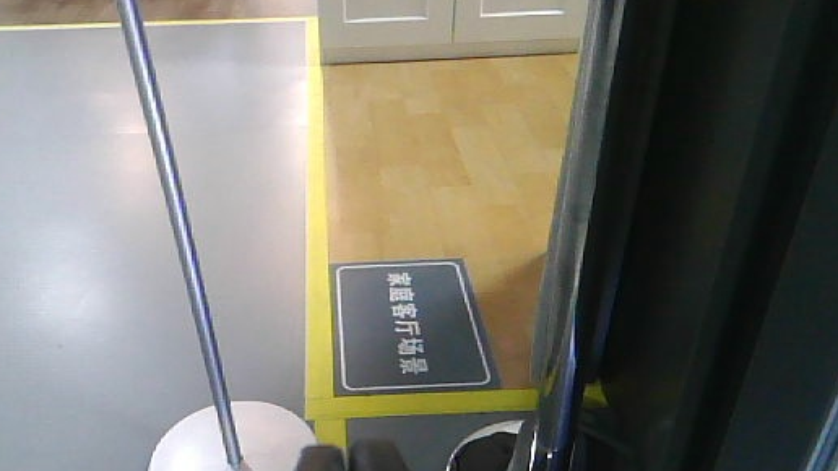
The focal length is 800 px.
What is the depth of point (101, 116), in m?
2.595
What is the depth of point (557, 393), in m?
1.096
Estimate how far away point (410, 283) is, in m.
1.761
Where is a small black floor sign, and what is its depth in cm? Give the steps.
Location: (408, 325)
Edges: (336, 329), (482, 323)
Span in pixels = sqrt((482 - 336)^2 + (329 - 323)^2) = 146 px
Real span ≈ 29.8 cm
Depth = focal length * real span / span in pixels = 800 * 29.8 / 146 = 163.3 cm
